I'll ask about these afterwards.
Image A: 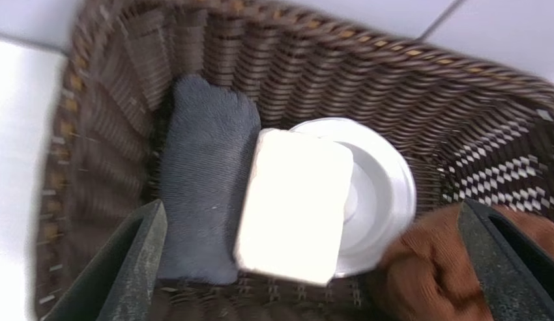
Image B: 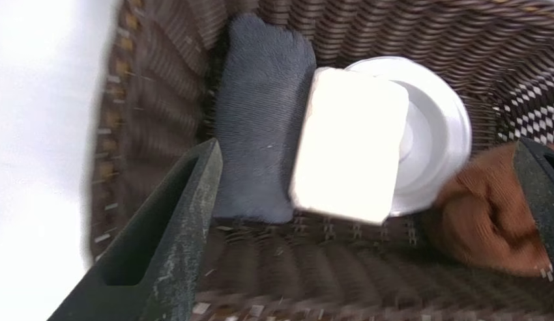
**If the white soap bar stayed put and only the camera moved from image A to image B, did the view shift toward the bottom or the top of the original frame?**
the bottom

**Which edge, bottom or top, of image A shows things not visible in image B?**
top

